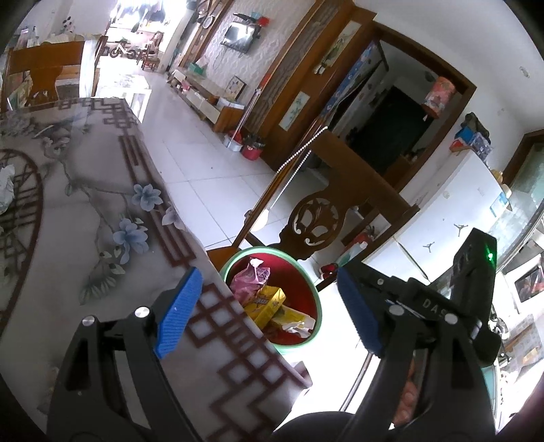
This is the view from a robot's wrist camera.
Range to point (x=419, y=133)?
266.6 centimetres
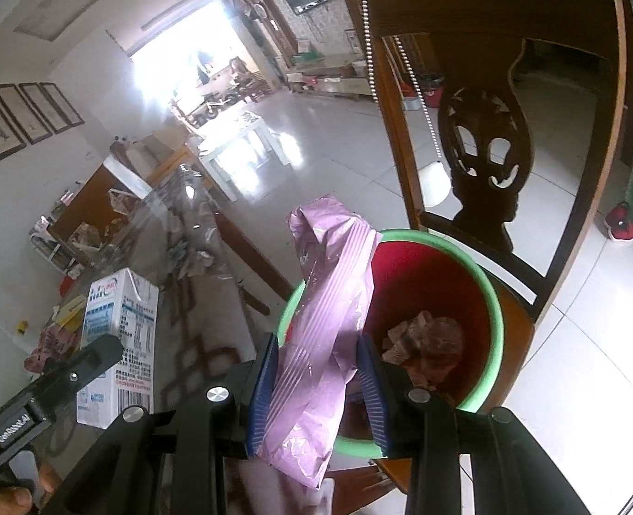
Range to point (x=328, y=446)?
10.6 centimetres
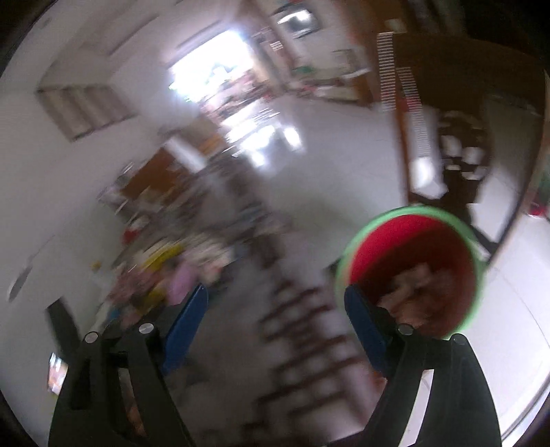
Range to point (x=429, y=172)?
54.5 centimetres
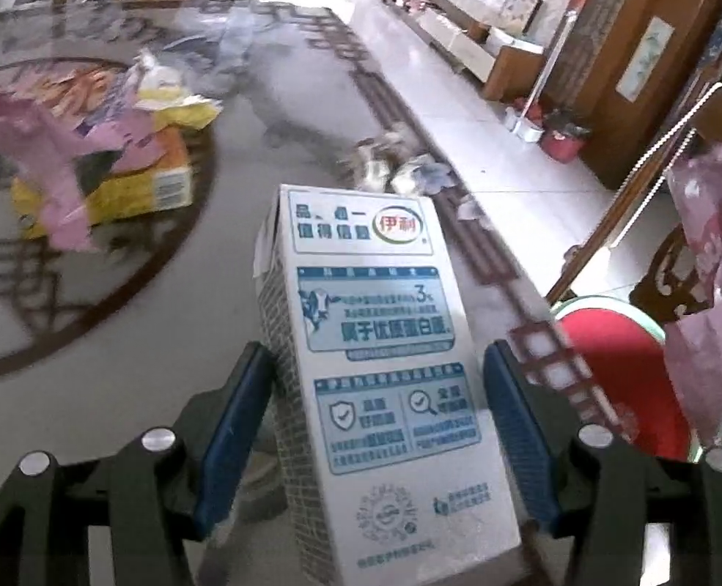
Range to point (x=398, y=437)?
10.1 centimetres
